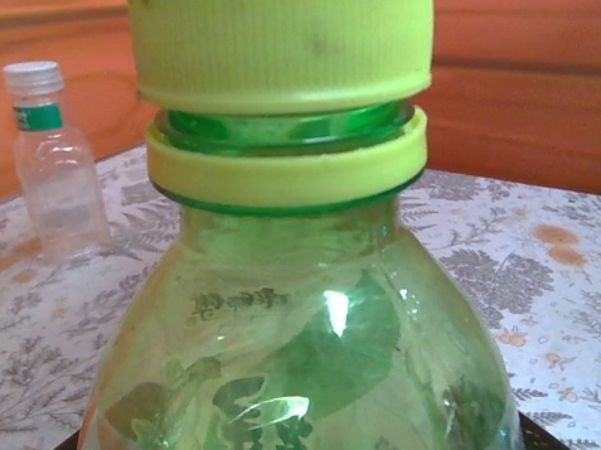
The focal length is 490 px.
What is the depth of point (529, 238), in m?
0.457
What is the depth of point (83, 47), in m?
0.656
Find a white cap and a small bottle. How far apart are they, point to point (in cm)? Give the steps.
White cap: pixel (28, 77), depth ≈ 36.3 cm
Small bottle: pixel (56, 169), depth ≈ 39.2 cm
Difference in the image plane ≈ 6.5 cm
Depth difference = 39.2 - 36.3 = 2.9 cm
Straight-line distance = √(difference in the image plane² + depth difference²) = √(6.5² + 2.9²) = 7.1 cm
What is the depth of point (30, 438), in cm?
26.5
